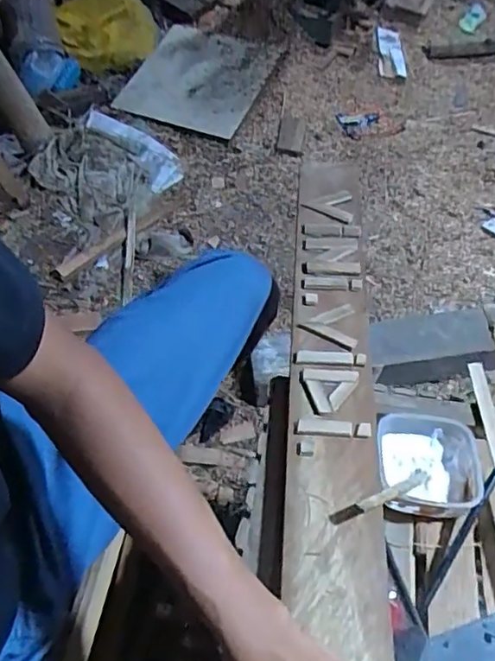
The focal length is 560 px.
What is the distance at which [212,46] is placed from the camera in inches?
62.59

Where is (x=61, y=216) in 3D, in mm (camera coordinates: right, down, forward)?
(-419, -258, 1276)

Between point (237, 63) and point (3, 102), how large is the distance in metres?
0.63

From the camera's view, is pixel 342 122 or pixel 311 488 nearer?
pixel 311 488

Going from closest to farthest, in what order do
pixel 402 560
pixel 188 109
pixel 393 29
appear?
pixel 402 560 → pixel 188 109 → pixel 393 29

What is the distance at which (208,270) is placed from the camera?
68.8cm

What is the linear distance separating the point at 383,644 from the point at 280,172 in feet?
3.79

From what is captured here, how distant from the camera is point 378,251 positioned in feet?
4.19

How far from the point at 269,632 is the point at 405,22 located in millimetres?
1872

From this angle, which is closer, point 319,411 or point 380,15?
point 319,411

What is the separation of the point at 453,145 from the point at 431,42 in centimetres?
49.2

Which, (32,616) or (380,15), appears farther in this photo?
(380,15)

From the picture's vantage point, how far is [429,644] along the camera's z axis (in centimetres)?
45.7

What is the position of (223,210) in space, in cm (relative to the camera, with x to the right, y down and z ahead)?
(-5.7, -28.3, 132.2)

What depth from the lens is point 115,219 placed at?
1266 millimetres

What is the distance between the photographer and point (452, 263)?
1.26 meters

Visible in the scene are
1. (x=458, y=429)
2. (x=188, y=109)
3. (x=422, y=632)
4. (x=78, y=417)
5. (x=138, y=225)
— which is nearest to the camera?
(x=78, y=417)

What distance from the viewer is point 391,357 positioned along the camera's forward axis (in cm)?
103.2

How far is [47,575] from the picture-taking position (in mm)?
544

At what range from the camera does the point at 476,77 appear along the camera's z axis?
1.67 metres

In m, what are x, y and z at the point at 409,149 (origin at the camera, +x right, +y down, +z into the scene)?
(0.438, -0.487, 1.503)

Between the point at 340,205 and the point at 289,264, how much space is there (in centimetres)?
51.1

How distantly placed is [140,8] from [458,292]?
1179 mm
